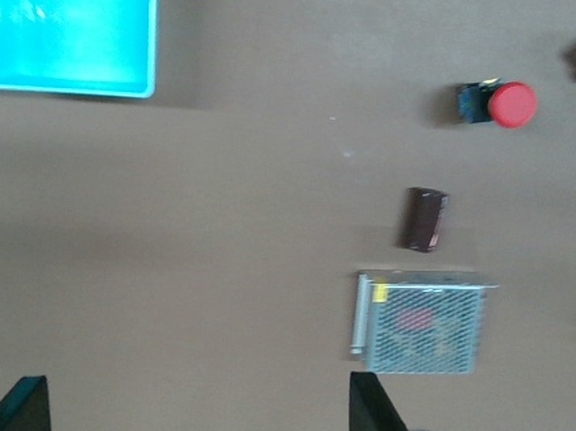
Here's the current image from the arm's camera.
Query: how much left or right till im lined up with the red button at <512, 105>
(in cm) A rough figure will do.
Result: Right: 25 cm.
Query: From the camera, how far is the red button at <512, 105>, in cm? A rough figure will do.
Result: 43 cm.
